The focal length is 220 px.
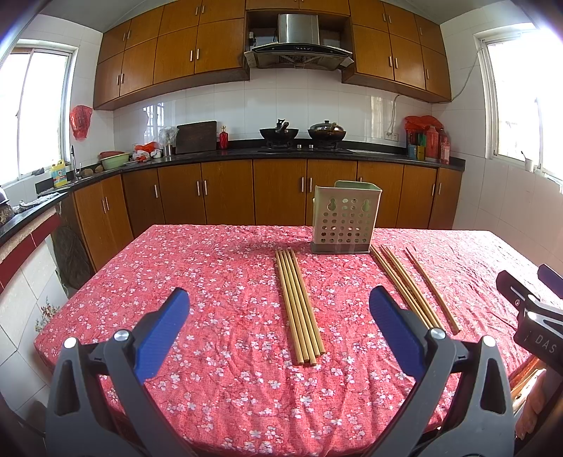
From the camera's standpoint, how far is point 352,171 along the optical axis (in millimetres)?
1509

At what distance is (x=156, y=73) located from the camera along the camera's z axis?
1.29 metres

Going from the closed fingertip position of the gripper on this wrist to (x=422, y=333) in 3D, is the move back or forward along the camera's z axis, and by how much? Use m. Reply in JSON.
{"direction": "back", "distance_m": 0.067}

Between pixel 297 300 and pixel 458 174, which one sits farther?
pixel 458 174

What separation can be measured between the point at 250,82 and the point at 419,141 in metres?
1.80

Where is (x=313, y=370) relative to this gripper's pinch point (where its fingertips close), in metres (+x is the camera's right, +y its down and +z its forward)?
(0.038, 0.125, 0.076)

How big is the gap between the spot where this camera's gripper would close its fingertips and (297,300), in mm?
199

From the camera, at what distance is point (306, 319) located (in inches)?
10.95

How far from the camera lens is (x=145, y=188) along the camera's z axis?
1.51m

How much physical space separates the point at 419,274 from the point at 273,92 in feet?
6.54

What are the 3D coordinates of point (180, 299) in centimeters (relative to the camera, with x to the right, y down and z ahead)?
(-5.1, 3.5, 9.7)

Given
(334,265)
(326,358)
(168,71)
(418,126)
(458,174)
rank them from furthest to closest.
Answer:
(418,126)
(458,174)
(168,71)
(334,265)
(326,358)

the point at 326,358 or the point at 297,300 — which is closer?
the point at 326,358

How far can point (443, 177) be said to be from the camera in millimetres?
1505

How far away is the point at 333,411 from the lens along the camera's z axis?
0.509 feet

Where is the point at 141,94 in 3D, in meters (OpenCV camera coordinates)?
(-1.366, -1.326, 1.487)

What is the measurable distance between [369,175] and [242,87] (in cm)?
142.2

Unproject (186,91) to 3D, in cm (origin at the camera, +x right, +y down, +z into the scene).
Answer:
(-94.7, -139.2, 170.7)

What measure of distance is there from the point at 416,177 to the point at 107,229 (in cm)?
254.2

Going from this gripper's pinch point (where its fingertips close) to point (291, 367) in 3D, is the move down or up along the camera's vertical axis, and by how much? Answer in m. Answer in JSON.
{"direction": "down", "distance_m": 0.123}

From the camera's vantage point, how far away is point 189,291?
330mm

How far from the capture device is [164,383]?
172 millimetres

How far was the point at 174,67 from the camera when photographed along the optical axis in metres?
1.29

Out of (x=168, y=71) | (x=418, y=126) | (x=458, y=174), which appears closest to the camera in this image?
(x=168, y=71)

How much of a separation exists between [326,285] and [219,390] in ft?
0.79

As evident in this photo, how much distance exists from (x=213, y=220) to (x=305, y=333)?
4.937ft
